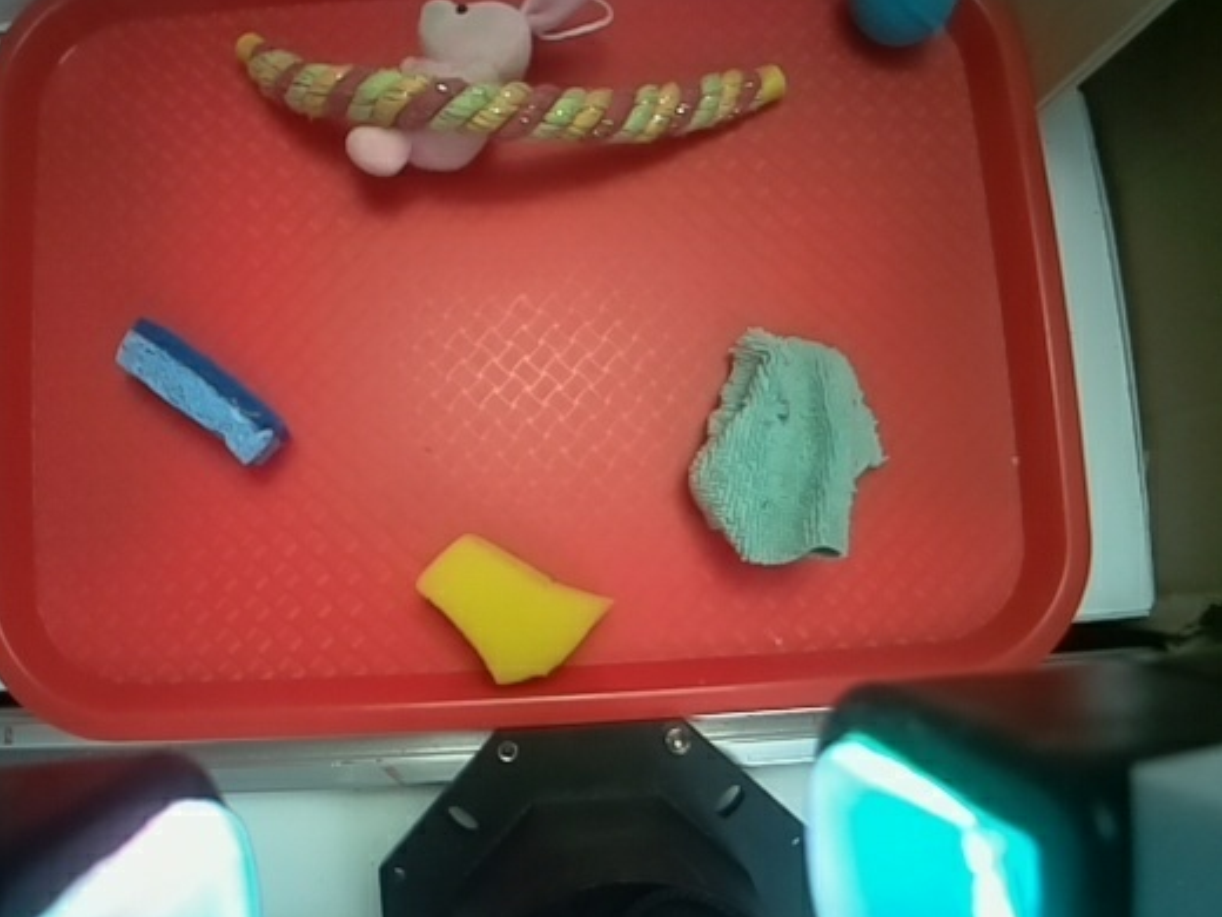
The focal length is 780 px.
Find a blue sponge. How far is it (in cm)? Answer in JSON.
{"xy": [203, 393], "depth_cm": 26.7}
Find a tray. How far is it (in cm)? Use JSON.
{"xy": [38, 633], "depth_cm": 27.3}
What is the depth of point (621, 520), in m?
0.283
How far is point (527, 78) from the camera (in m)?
0.291
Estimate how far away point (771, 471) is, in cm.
26.6
